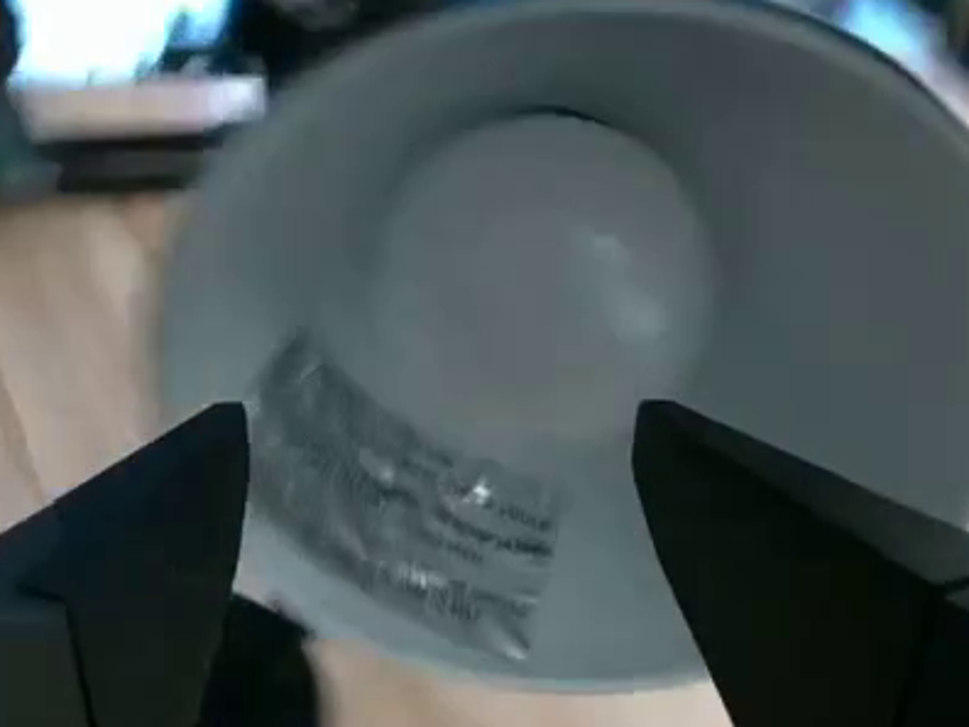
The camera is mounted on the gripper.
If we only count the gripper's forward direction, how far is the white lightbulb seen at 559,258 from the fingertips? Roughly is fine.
3 inches.
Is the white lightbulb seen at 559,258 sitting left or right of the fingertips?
Right.
